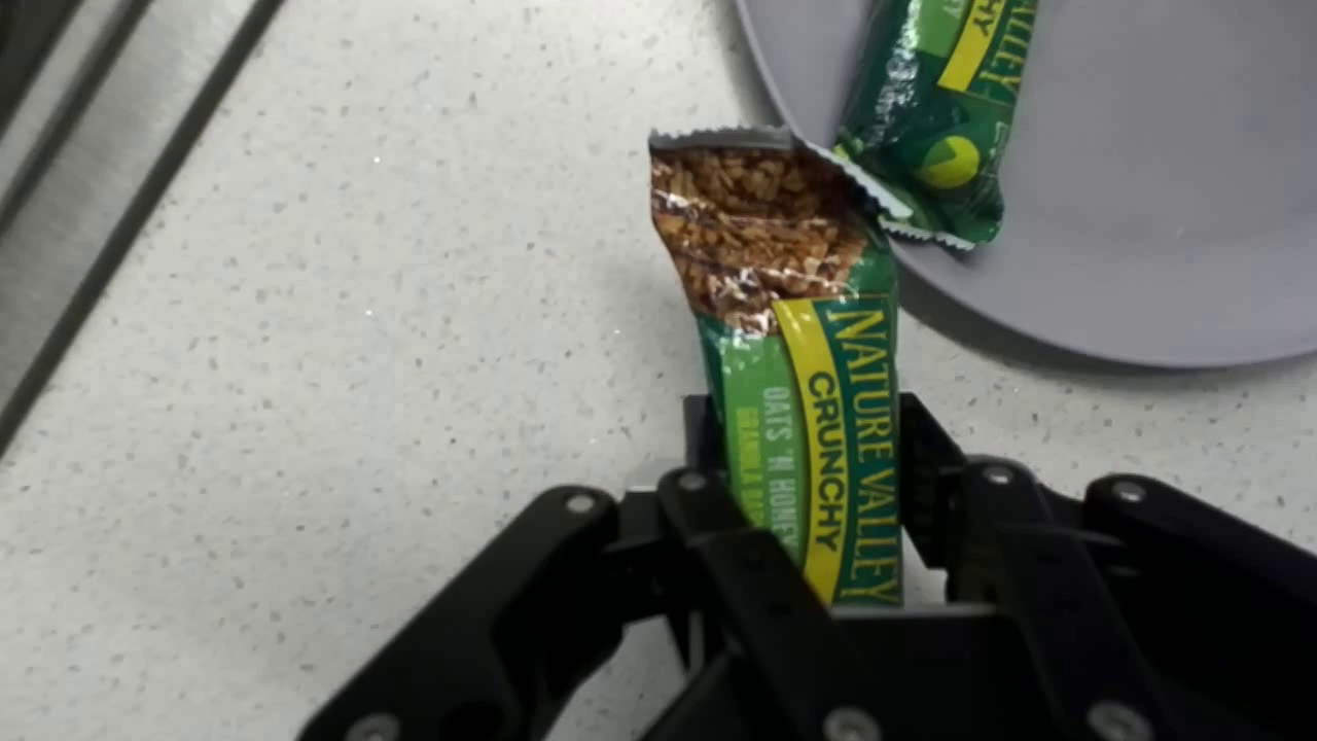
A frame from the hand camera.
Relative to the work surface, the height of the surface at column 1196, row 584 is 11.3 cm.
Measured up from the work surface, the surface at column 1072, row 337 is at 1.5 cm.
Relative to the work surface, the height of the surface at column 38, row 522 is 0.0 cm.
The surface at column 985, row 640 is 13.2 cm above the work surface.
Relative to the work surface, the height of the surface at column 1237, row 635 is 11.8 cm.
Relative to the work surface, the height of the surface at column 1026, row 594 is 13.3 cm.
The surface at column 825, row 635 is 13.9 cm above the work surface.
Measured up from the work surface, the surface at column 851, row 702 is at 14.9 cm.
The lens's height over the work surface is 21.8 cm.
